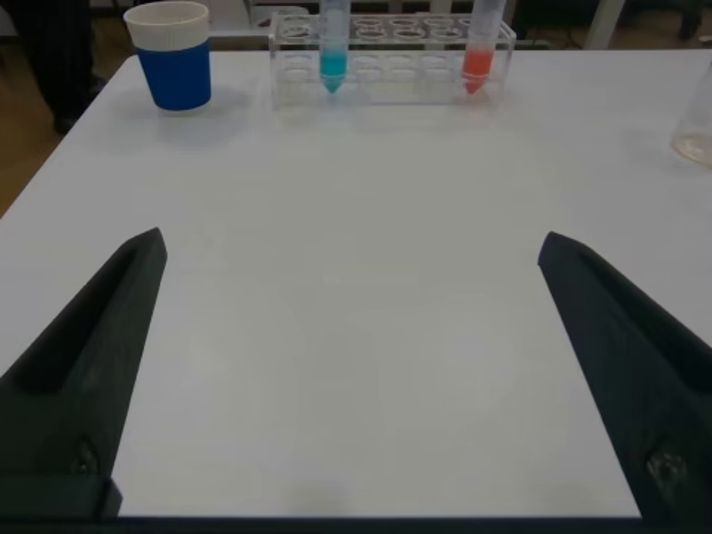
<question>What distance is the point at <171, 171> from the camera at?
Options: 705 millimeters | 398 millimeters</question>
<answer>398 millimeters</answer>
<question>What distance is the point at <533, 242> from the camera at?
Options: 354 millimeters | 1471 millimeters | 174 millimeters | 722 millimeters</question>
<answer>354 millimeters</answer>
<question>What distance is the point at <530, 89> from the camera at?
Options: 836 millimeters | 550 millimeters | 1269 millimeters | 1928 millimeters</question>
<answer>550 millimeters</answer>
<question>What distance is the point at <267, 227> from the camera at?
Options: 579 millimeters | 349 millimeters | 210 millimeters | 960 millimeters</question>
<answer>349 millimeters</answer>
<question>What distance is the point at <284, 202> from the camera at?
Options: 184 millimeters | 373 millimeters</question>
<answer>373 millimeters</answer>
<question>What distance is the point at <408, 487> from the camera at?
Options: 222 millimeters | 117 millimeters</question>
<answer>222 millimeters</answer>
